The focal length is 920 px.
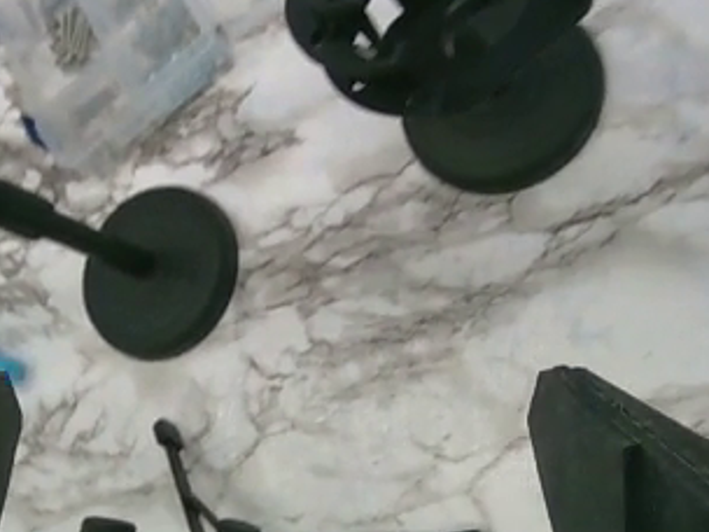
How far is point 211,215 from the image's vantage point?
549 mm

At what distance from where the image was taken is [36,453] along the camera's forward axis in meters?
0.574

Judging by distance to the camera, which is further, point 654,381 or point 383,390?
point 383,390

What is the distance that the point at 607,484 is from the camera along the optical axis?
0.115 metres

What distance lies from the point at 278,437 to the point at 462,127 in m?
0.195

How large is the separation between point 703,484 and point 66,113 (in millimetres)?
610

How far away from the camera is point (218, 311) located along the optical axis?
21.12 inches

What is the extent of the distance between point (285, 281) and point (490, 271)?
12.2cm

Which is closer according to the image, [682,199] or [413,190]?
[682,199]

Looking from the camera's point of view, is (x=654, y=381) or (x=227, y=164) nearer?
(x=654, y=381)

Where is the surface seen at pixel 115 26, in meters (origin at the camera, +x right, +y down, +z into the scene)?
(-0.169, -0.168, 0.638)

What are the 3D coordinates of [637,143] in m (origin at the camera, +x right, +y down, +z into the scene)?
(0.140, -0.061, 0.461)

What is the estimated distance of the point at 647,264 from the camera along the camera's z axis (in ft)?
1.455

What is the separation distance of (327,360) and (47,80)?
32.3cm

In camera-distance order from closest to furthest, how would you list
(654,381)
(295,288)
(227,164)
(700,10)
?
(654,381) → (700,10) → (295,288) → (227,164)

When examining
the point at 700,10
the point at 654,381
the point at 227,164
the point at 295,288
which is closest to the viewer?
the point at 654,381

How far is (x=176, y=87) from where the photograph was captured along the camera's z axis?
1.944 ft

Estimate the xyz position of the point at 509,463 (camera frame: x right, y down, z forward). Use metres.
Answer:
(0.074, 0.095, 0.446)

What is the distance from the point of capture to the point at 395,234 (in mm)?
506

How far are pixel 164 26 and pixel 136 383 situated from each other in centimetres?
24.2

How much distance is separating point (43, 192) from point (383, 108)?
0.398 meters

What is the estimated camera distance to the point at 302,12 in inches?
11.91

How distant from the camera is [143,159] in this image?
600 millimetres
